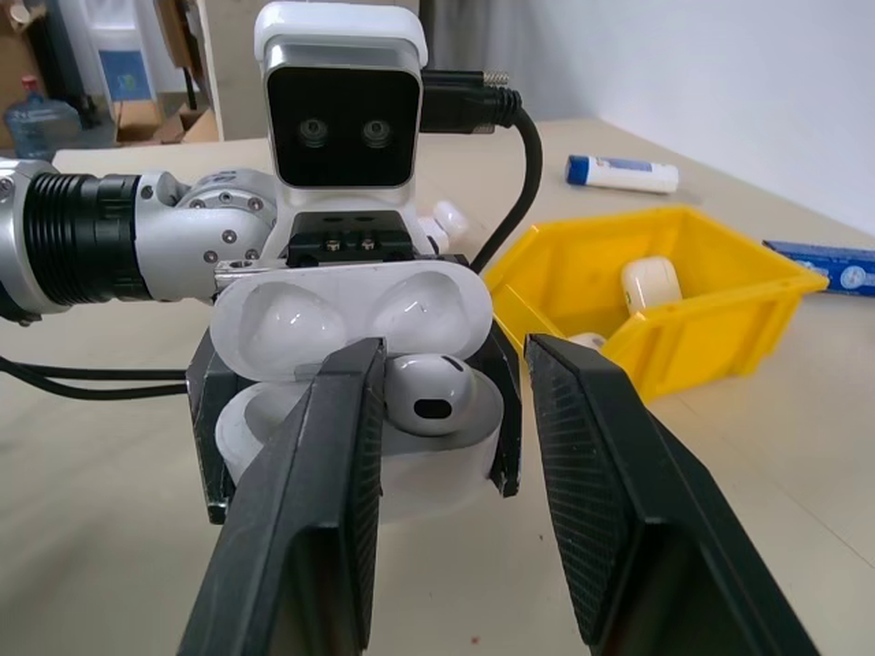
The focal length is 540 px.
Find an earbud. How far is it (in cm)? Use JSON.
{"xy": [429, 386], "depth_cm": 10.3}
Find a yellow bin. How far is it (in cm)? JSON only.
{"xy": [554, 286], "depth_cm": 41.6}
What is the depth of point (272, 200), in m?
0.229
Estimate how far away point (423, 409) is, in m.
0.106
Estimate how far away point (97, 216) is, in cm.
21.7
